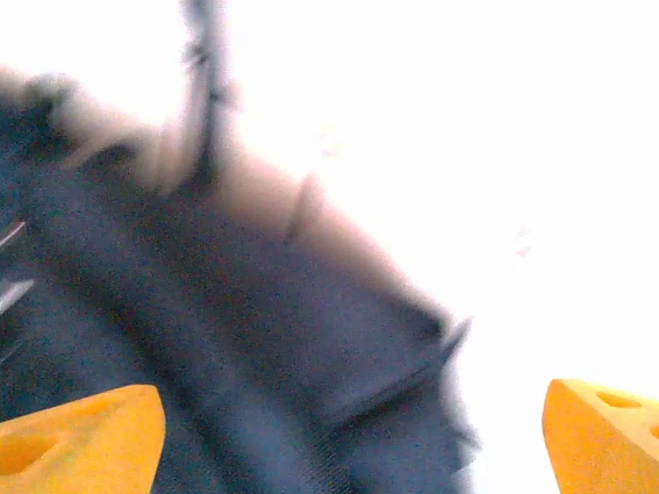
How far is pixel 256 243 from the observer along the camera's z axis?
0.827 ft

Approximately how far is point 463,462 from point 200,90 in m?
0.241

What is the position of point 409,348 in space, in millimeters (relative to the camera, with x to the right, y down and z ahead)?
(39, 49, 221)

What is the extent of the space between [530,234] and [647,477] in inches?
5.23

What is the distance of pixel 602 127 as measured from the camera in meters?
0.161

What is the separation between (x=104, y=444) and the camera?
75 millimetres

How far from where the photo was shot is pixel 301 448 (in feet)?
0.696

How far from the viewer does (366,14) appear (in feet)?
0.638

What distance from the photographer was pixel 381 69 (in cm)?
19.8

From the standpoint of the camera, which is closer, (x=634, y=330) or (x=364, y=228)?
(x=634, y=330)

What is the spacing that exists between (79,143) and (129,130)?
0.051m

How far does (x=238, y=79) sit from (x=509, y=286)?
0.169 metres

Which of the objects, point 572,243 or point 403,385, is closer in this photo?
point 572,243

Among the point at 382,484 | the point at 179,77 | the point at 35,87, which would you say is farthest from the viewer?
the point at 35,87

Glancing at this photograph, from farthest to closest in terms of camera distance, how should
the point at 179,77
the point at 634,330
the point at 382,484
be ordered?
the point at 179,77 > the point at 382,484 > the point at 634,330

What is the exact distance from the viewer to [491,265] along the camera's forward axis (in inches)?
7.76

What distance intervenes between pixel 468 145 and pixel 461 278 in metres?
0.059

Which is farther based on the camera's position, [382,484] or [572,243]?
[382,484]

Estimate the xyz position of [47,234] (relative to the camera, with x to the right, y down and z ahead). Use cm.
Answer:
(-16.8, -0.8, 27.5)

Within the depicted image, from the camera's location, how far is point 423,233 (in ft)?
0.690

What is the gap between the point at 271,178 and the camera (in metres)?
0.247

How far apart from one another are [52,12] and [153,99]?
0.342 ft

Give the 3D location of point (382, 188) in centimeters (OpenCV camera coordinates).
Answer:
(2.5, -2.7, 21.5)
